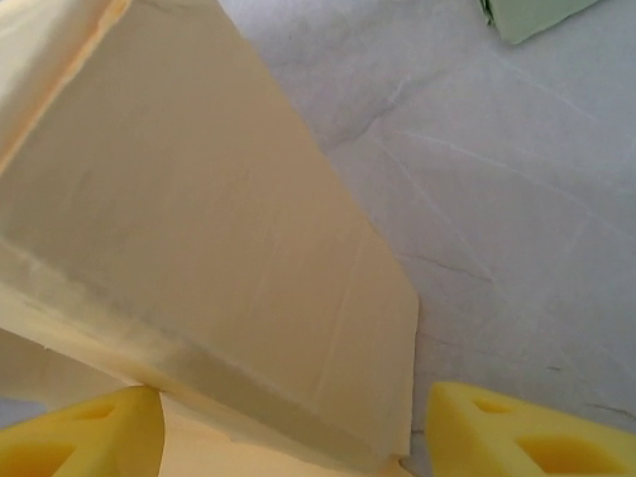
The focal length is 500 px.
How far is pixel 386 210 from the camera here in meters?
0.14

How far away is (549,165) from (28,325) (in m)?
0.11

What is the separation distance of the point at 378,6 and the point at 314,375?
117mm

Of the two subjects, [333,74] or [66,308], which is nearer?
[66,308]

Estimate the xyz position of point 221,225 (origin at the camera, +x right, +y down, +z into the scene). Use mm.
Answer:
(-14, -2, 69)

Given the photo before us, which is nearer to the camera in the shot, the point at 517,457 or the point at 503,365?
the point at 517,457

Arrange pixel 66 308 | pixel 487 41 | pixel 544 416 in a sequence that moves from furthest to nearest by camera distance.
pixel 487 41 → pixel 544 416 → pixel 66 308

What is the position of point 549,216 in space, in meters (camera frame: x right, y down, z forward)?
(0.054, -0.005, 0.119)

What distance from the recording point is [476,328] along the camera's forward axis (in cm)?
12.1

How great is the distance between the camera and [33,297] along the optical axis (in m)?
0.05

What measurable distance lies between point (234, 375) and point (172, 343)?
13mm

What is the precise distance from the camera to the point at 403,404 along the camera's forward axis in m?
0.12

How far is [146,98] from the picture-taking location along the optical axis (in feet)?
0.19

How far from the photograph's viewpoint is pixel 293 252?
0.273 feet

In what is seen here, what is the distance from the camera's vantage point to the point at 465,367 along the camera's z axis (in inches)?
4.75

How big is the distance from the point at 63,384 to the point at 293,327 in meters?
0.14

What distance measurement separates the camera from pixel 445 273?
0.13 meters

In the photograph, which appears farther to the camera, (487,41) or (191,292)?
(487,41)

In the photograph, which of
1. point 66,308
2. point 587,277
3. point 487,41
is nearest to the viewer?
point 66,308

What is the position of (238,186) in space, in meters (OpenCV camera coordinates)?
(-0.012, -0.008, 0.072)

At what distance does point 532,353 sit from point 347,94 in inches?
3.47

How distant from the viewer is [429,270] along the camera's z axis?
0.424 ft

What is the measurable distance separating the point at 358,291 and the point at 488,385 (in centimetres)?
4.2
